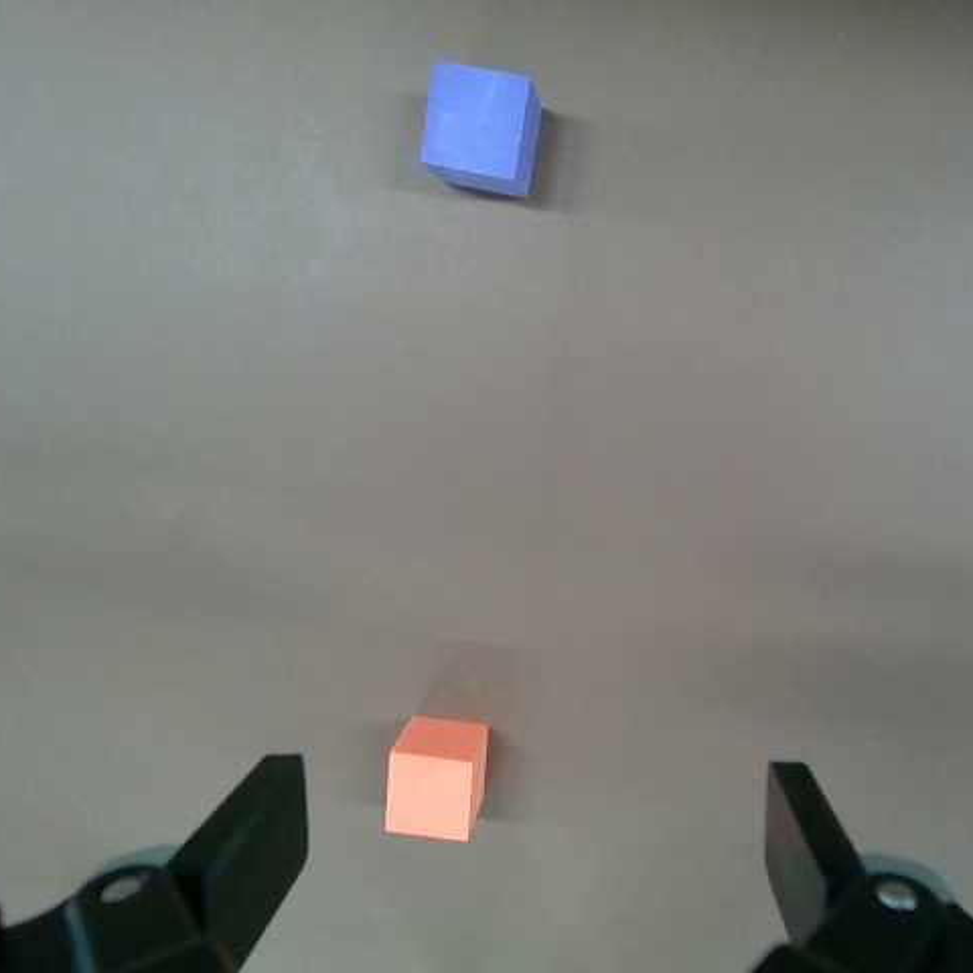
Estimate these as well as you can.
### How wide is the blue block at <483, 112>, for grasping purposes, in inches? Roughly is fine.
Around 3 in, I'd say.

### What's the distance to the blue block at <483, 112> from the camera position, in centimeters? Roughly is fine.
About 47 cm from the camera.

